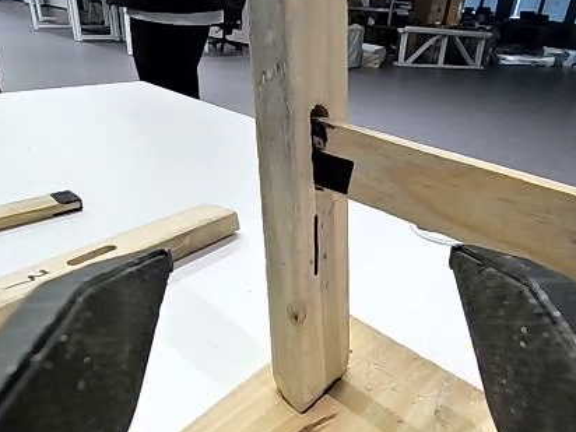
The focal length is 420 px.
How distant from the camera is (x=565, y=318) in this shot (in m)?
0.061

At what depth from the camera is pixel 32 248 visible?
0.328m

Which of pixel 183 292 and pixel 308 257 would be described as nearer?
pixel 308 257

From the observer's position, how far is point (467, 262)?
0.091m

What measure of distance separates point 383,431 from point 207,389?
0.292 feet

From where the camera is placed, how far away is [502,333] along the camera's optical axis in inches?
2.96

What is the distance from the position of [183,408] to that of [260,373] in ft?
0.131

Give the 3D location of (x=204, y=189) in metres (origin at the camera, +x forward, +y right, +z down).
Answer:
(0.435, -0.084, -0.027)

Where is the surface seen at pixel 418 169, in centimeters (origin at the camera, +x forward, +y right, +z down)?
(13.0, 4.0, -1.4)

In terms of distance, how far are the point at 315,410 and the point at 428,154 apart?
130 millimetres

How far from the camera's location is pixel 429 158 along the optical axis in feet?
0.414

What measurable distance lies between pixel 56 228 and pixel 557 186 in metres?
0.359

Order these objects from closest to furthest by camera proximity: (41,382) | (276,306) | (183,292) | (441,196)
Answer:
(41,382) → (441,196) → (276,306) → (183,292)

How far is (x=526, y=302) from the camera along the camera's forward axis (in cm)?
6.8

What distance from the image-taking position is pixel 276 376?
0.195m

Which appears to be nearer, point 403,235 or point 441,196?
point 441,196

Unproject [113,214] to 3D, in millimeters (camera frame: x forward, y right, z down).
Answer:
(381, -154, -1)

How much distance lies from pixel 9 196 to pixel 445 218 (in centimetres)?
41.5

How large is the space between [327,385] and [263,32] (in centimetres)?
15.3

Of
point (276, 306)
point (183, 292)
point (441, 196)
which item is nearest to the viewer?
point (441, 196)

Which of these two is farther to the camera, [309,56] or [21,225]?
[21,225]

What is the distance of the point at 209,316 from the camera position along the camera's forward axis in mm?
265

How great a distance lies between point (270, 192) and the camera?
160mm
